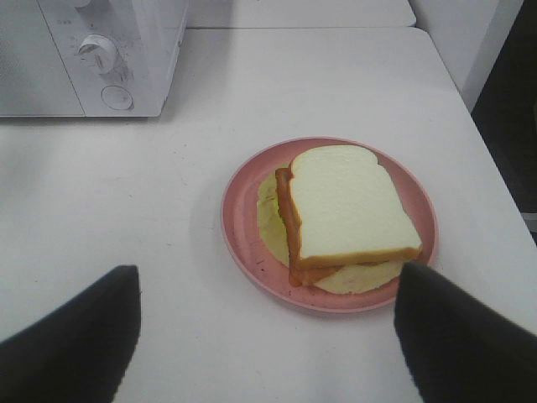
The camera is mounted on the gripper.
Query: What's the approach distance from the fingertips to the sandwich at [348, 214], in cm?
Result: 24.1
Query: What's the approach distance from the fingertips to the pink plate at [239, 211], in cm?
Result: 29.4
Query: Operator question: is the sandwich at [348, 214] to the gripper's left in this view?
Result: Nope.
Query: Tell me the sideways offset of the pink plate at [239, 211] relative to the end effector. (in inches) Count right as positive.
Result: -0.9
